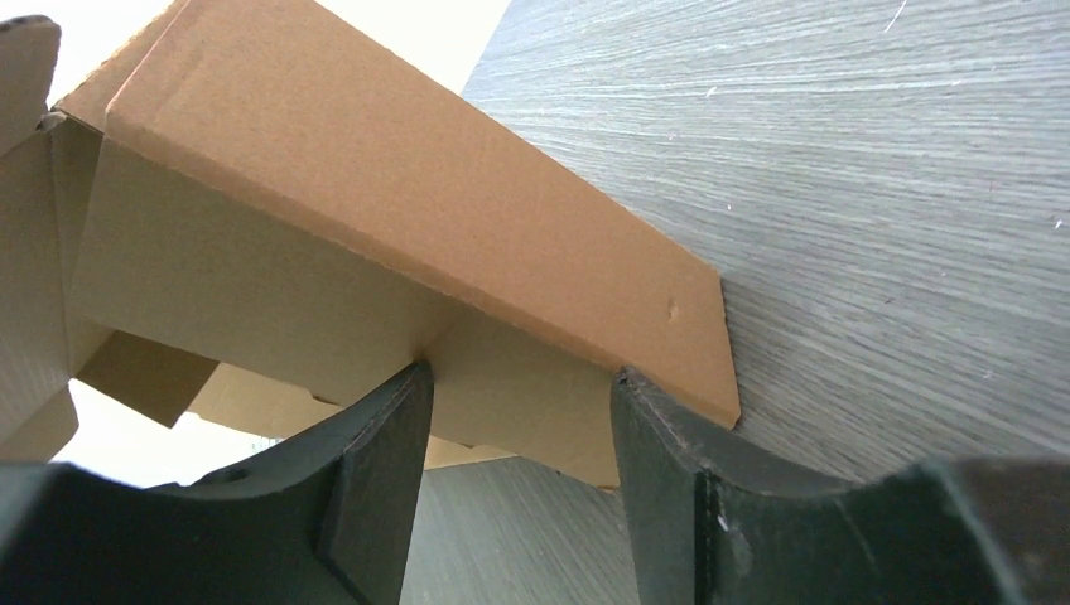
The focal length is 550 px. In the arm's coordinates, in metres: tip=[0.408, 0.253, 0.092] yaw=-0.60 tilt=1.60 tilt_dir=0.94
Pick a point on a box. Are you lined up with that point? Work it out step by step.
Box: pixel (321, 232)
Going straight down, the gripper lands at: (517, 375)
Gap right in the image ≈ 0.012 m (measured parallel to the ground, though from here the point appears left of the landing spot)
Gap up in the image ≈ 0.000 m
Image right, in the arm's axes = (cos(yaw), sin(yaw)) = (cos(-0.60), sin(-0.60)) = (0.825, -0.565)
Image up, in the arm's axes = (-sin(yaw), cos(yaw)) = (0.565, 0.825)
Move = gap right * image right + gap up * image up = 0.012 * (0.825, -0.565) + 0.000 * (0.565, 0.825) = (0.010, -0.007) m
Target = tip + move = (0.408, 0.253) + (0.010, -0.007) = (0.418, 0.246) m
Length of the move = sqrt(0.010^2 + (-0.007)^2) = 0.012 m
Lined up (within 0.02 m)? 0.012 < 0.02, so yes
